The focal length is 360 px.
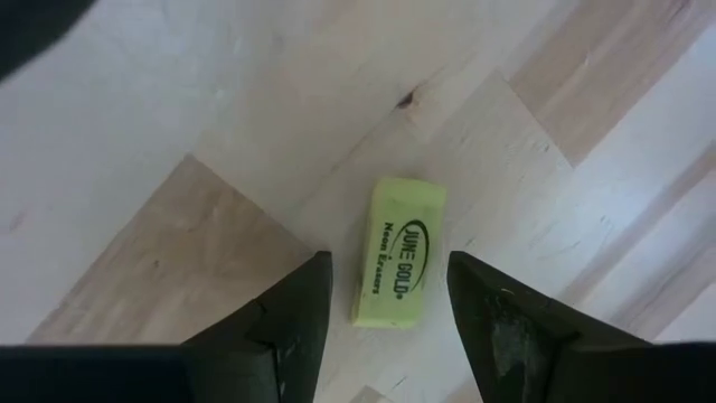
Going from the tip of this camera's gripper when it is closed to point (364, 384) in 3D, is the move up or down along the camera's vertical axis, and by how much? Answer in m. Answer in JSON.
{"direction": "down", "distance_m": 0.031}

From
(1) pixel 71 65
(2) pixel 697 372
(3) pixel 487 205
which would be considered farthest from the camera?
(3) pixel 487 205

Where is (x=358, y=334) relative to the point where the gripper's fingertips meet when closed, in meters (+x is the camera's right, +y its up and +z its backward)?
(-0.011, -0.015, 0.014)

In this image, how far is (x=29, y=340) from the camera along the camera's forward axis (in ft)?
0.26

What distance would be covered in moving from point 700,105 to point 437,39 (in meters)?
0.07

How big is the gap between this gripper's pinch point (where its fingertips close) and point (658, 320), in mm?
86

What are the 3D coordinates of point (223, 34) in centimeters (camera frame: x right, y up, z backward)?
(-2.5, 3.1, -6.6)

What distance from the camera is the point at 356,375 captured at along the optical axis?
0.10 meters

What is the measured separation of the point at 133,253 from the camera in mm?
76

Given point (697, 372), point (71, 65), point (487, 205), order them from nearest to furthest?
1. point (697, 372)
2. point (71, 65)
3. point (487, 205)

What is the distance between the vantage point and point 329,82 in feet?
0.23

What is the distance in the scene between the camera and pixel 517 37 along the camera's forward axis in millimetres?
75

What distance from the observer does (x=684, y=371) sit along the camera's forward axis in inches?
1.49

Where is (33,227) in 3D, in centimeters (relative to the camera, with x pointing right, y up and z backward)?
(-6.4, -0.5, -7.0)

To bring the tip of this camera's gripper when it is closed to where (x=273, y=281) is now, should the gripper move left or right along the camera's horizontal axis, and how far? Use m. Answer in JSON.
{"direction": "left", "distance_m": 0.031}

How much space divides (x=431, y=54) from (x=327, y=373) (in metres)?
0.08

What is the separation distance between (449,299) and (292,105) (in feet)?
0.21

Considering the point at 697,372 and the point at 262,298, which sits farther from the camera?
the point at 262,298

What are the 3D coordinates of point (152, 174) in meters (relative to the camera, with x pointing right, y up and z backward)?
(-0.041, 0.006, -0.072)

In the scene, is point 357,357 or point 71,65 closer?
point 71,65

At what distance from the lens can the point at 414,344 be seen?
0.10 m

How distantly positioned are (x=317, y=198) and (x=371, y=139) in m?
0.02

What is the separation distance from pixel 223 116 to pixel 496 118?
0.189 ft

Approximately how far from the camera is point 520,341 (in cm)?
6.8

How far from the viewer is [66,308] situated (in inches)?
3.04

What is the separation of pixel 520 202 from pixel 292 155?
0.183 ft

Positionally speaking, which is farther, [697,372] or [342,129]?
[342,129]
